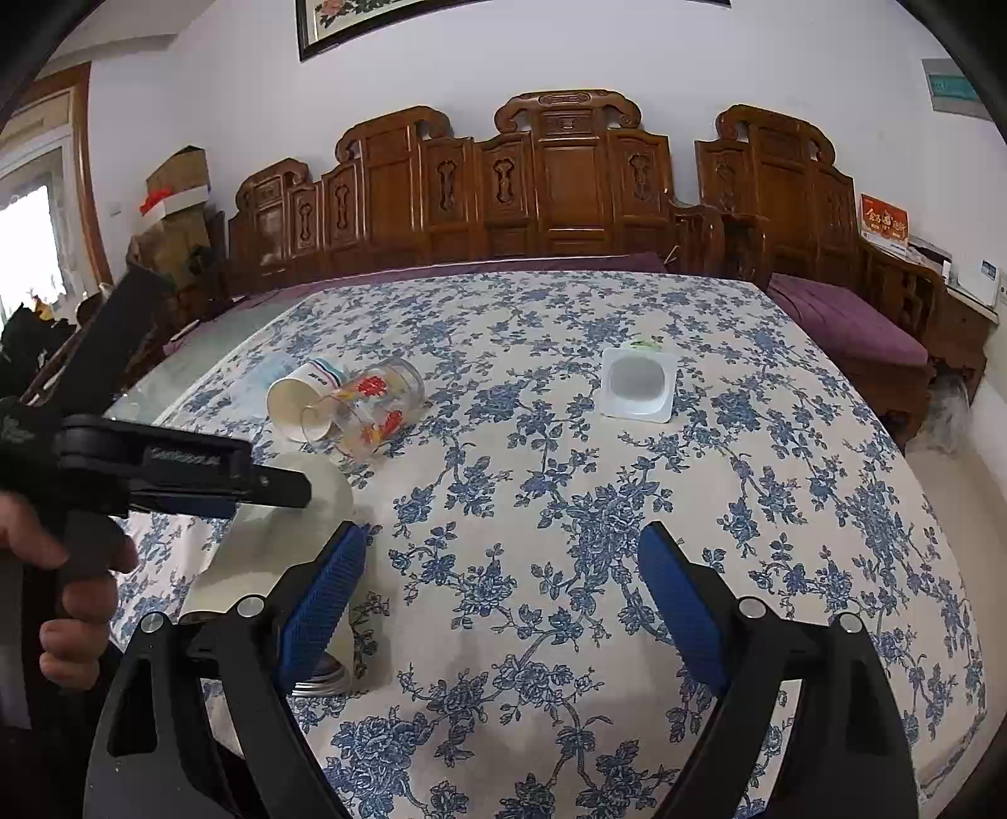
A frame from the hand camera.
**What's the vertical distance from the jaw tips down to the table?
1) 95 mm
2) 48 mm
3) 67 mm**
1) 95 mm

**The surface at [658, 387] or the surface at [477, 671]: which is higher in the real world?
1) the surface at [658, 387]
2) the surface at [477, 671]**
1) the surface at [658, 387]

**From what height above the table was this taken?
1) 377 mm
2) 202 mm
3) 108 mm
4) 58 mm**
2) 202 mm

